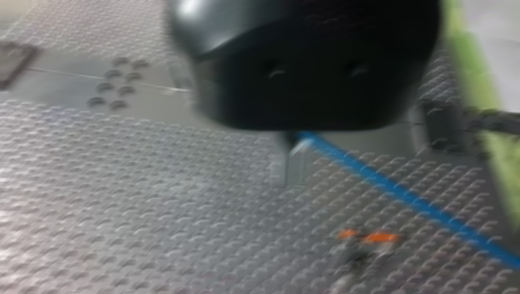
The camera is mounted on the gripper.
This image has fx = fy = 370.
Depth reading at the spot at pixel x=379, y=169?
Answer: about 47.5 cm
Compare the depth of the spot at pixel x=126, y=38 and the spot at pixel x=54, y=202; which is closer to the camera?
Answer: the spot at pixel x=54, y=202
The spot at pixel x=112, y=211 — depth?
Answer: about 40.9 cm
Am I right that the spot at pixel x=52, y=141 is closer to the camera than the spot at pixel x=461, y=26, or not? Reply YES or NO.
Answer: YES
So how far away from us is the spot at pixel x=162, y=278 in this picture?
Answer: about 36.7 cm
